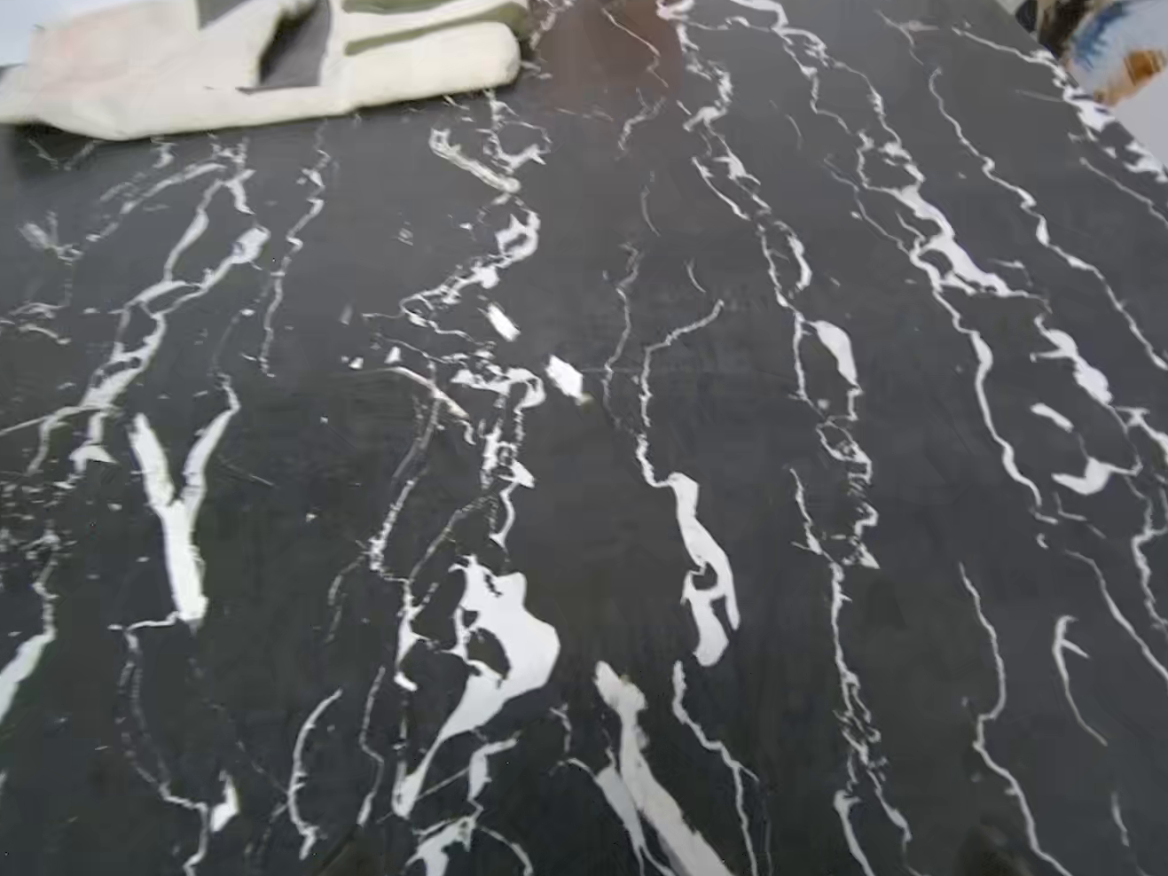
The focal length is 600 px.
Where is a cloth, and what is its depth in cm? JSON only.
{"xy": [160, 66], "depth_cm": 27.1}
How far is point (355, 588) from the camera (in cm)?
15.5
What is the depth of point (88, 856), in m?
0.13
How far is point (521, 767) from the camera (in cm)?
13.1
